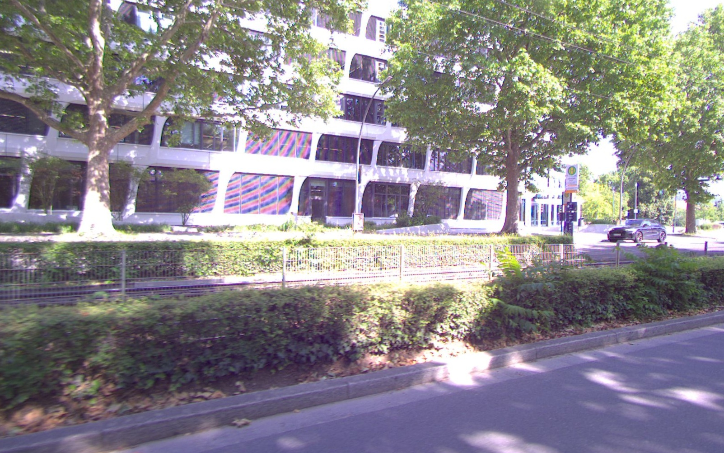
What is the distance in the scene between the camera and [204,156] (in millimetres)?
32587

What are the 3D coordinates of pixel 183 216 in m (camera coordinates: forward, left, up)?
(28.08, 11.15, 0.63)

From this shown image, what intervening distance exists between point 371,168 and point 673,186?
29816 mm

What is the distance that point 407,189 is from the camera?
4133 cm

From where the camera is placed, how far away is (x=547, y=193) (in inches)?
3064

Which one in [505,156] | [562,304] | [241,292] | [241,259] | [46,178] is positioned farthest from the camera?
[505,156]

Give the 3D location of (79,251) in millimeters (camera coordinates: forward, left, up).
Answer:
(9492, 5913, -492)

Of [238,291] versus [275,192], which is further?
[275,192]

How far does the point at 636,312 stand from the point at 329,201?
31.8m

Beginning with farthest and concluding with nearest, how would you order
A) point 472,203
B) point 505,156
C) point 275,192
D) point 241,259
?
point 472,203 → point 275,192 → point 505,156 → point 241,259

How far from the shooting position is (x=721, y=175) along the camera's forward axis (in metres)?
36.2

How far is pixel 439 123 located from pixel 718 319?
24.1 meters

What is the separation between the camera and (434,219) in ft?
110

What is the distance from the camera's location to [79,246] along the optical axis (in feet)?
30.5

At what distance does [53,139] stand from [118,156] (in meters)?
5.94

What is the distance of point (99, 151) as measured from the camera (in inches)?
785

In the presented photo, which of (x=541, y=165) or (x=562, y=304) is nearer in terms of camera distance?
(x=562, y=304)

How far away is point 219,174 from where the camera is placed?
33109mm

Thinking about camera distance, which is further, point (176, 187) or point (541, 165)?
point (541, 165)

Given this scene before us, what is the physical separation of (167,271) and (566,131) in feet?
74.4

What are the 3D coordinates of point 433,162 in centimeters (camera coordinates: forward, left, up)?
(4273, -694, 601)

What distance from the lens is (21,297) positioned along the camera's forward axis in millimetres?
7078

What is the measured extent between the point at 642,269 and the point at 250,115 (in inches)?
811
